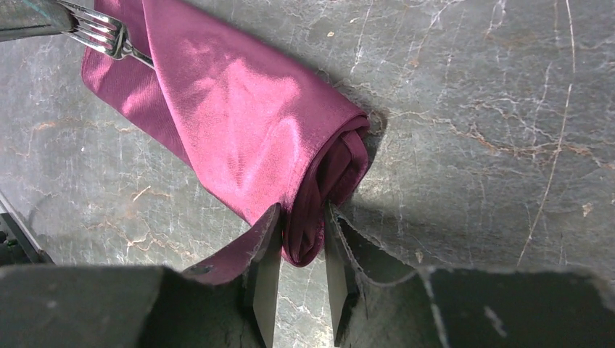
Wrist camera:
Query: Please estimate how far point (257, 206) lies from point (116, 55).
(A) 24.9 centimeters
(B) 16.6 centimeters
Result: B
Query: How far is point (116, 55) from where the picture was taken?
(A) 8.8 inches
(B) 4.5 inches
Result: A
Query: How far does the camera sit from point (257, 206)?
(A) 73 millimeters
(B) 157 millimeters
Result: B
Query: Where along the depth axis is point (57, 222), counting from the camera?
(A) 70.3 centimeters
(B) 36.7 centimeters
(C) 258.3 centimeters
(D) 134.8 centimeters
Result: B
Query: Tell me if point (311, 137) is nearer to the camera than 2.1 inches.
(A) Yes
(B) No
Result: B
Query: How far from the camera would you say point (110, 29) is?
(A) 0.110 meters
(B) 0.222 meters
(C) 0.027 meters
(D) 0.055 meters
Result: B
